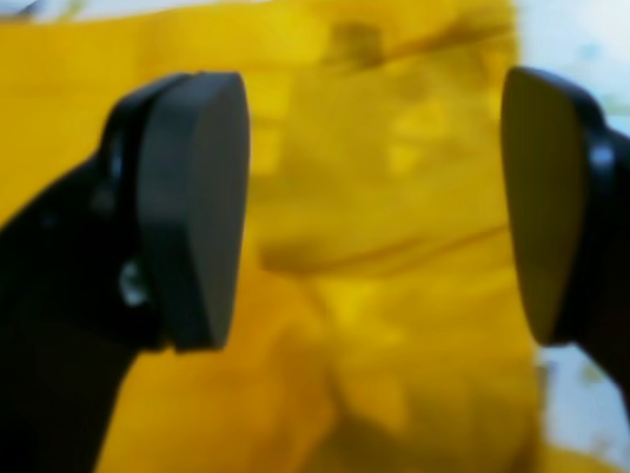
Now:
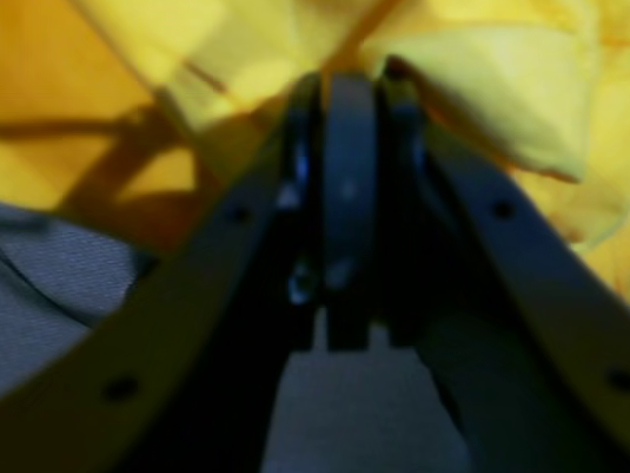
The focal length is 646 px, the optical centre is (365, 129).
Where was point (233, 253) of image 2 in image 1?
on the gripper
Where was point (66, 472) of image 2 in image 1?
on the gripper
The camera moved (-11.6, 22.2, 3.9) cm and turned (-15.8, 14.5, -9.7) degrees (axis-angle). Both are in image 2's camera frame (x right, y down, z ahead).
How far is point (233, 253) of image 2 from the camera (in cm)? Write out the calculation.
Same point in image 1: it moves with the camera, so can't triangulate
Estimated depth ~ 7.7 cm
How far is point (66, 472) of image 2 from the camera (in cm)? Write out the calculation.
Same point in image 1: it moves with the camera, so can't triangulate
Estimated depth ~ 4.8 cm
